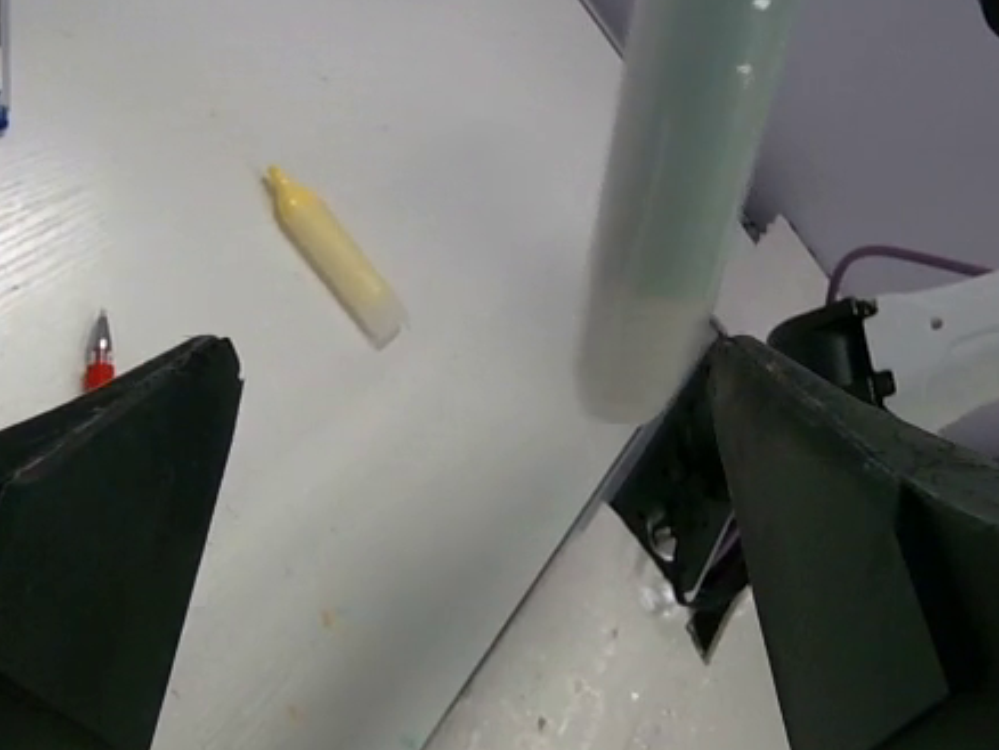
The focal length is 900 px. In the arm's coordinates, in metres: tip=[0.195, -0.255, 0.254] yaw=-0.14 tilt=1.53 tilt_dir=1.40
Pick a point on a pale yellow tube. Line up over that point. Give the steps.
Pale yellow tube: at (304, 217)
Where the gripper would land: (45, 631)
Gap right in the image ≈ 0.062 m
Gap up in the image ≈ 0.202 m
Image right, in the arm's axes = (cos(yaw), sin(yaw)) = (cos(-0.14), sin(-0.14)) = (0.990, -0.140)
Image up, in the arm's axes = (-sin(yaw), cos(yaw)) = (0.140, 0.990)
Move = gap right × image right + gap up × image up = 0.062 × (0.990, -0.140) + 0.202 × (0.140, 0.990) = (0.090, 0.191) m
New position = tip + move = (0.195, -0.255) + (0.090, 0.191) = (0.285, -0.064) m
Distance to move = √(0.090² + 0.191²) = 0.211 m
Lined up already (within 0.02 m)? 0.211 ≥ 0.02, so no
